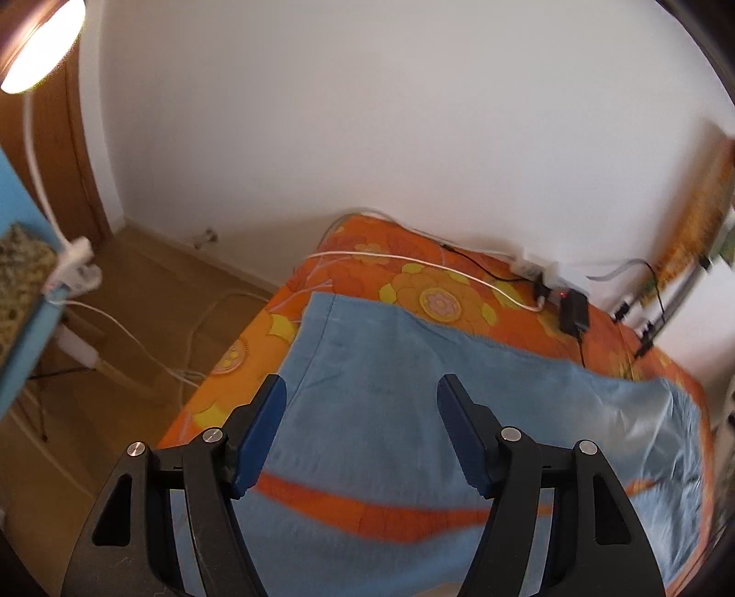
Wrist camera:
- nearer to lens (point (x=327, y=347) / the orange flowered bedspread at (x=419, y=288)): point (x=327, y=347)
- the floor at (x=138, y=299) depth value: 71 centimeters
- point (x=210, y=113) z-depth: 46 centimeters
